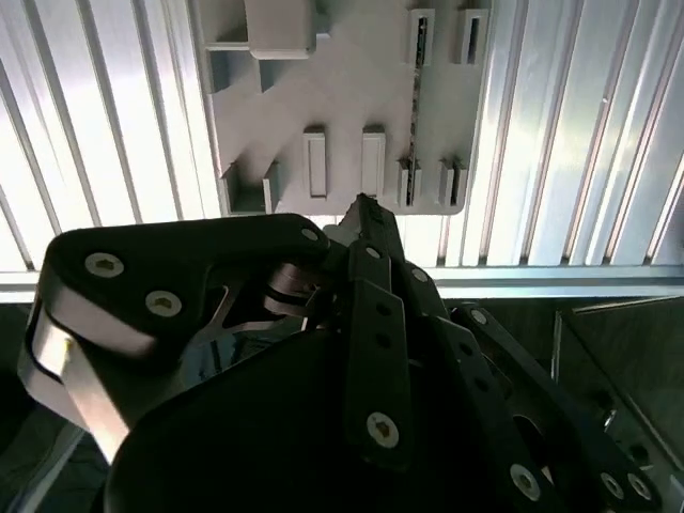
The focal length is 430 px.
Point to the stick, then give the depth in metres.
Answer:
(416, 107), 0.323 metres

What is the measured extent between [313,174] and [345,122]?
0.05m

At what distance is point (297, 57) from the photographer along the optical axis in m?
0.19

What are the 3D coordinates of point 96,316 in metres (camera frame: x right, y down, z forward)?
(-0.041, 0.011, 0.070)

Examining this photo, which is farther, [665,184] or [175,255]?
[665,184]

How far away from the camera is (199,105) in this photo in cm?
33.7

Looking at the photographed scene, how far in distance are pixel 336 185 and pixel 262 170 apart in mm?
63

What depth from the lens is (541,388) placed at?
0.340 feet

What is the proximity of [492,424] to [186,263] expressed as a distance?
0.07 m

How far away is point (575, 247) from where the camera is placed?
1.286 feet

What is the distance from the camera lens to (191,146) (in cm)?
35.3

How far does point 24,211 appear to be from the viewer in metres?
0.38

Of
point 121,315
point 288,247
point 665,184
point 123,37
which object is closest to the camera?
point 121,315

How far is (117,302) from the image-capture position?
0.07 metres

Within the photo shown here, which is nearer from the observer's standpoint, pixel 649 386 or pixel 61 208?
pixel 61 208

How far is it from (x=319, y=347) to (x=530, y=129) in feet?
1.06

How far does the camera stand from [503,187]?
14.45 inches

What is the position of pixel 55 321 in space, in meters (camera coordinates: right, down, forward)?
(-0.051, 0.012, 0.075)
